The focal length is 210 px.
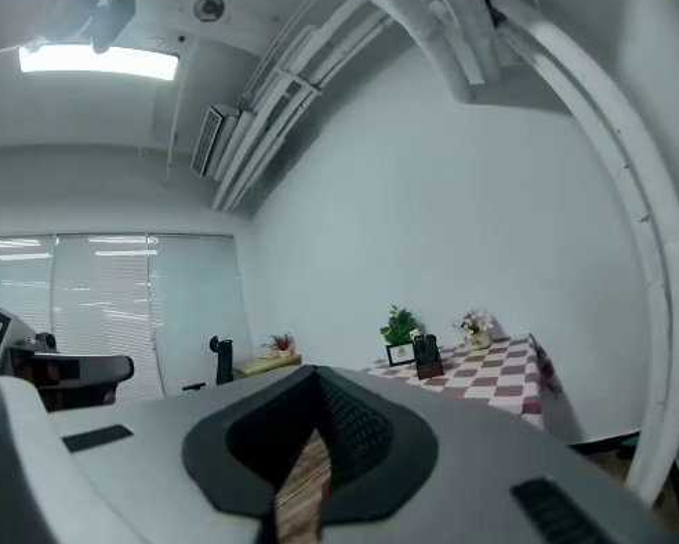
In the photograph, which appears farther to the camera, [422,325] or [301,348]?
[301,348]

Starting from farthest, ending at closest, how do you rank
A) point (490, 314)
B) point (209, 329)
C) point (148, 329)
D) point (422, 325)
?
point (209, 329) → point (148, 329) → point (422, 325) → point (490, 314)

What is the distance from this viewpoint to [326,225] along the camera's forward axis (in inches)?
66.31

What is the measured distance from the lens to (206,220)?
228.7 centimetres

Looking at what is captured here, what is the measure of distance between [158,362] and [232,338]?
851 millimetres

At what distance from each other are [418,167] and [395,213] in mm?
304

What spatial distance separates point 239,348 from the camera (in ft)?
7.198

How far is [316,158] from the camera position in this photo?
171.4cm

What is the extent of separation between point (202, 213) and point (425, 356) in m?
2.772

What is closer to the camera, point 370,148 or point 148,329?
point 370,148

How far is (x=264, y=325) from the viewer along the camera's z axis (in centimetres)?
244.2

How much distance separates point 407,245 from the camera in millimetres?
1219

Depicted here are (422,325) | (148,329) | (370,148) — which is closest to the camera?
(422,325)

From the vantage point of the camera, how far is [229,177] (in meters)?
1.951

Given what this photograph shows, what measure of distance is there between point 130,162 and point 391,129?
3.024 meters

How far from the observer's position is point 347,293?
5.165 feet

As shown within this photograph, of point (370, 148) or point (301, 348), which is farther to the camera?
point (301, 348)

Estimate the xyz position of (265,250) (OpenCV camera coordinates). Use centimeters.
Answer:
(-89.7, -26.1, 243.6)

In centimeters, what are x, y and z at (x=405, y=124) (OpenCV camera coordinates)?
(43.0, -91.4, 113.7)

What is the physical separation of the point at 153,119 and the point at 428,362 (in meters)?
3.219

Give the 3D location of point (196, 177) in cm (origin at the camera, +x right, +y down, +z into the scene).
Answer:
(-190.9, -129.0, 229.3)

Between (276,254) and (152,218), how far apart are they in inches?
61.51

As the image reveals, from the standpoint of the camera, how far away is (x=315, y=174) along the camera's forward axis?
1743 mm
